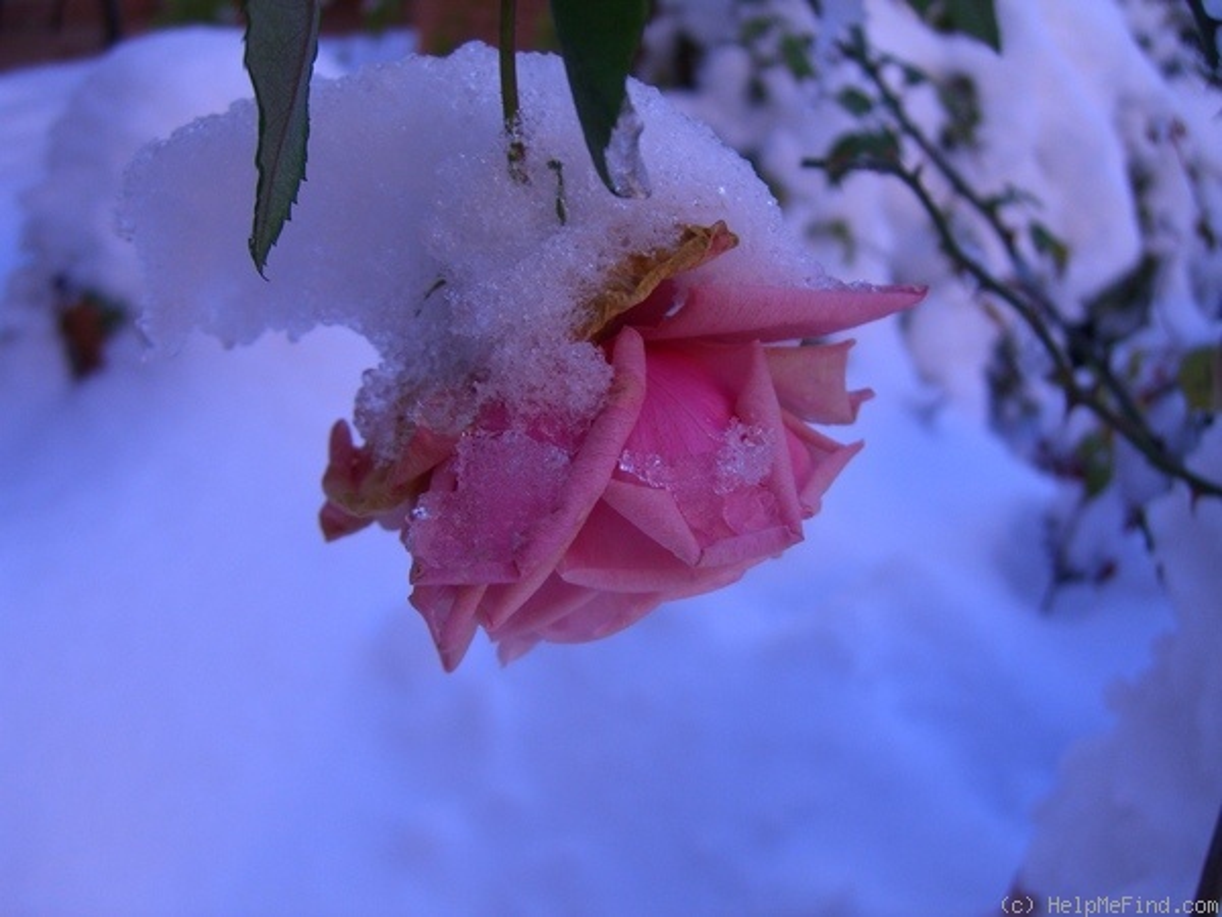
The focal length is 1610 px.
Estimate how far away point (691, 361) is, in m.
0.25
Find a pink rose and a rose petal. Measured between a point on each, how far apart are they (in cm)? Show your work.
Pink rose: pixel (632, 469), depth: about 23.2 cm
Rose petal: pixel (579, 479), depth: about 22.5 cm
Offset in the image plane: about 0.8 cm
Depth offset = 23.2 - 22.5 = 0.7 cm
Distance = sqrt(offset in the image plane^2 + depth offset^2) = sqrt(0.8^2 + 0.7^2) = 1.1 cm
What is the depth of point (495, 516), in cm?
23.3
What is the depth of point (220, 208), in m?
0.27
